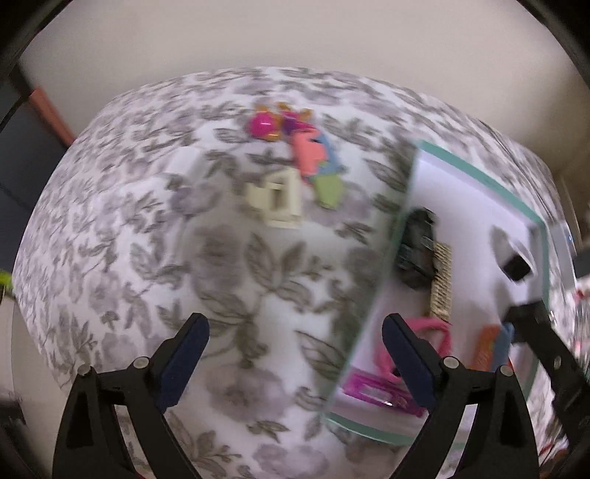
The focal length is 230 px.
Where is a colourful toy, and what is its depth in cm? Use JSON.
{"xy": [299, 147], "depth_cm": 22.6}
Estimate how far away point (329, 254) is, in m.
0.204
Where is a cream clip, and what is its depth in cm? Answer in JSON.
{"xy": [277, 201], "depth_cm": 19.7}
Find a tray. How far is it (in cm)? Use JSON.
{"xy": [479, 177], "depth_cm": 19.9}
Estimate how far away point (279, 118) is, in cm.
24.2
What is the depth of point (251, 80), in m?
0.327
